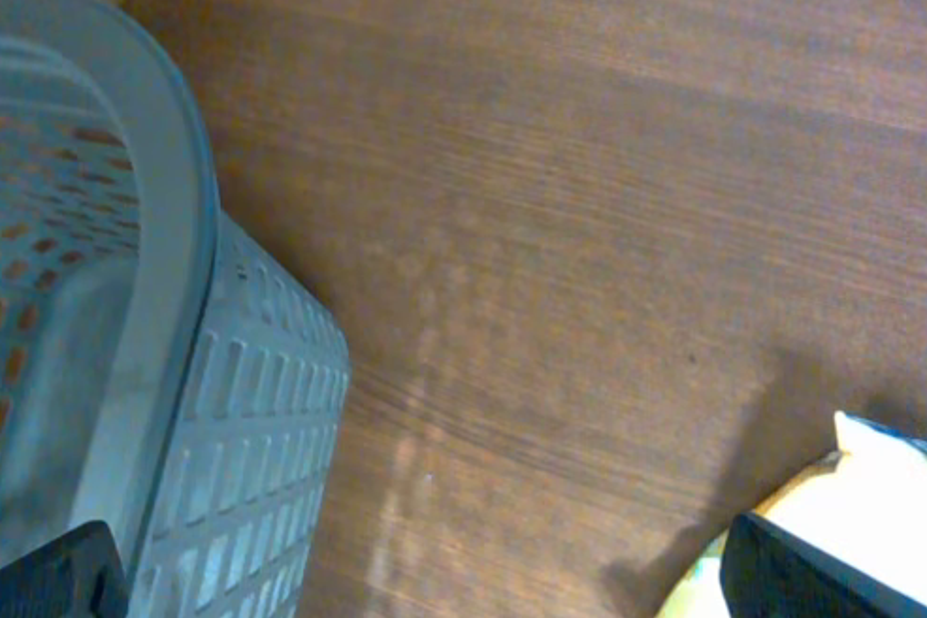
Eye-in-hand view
Question: How far apart are the fingertips and the grey perforated plastic basket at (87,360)?
A. 0.418 m
B. 0.297 m
Answer: A.

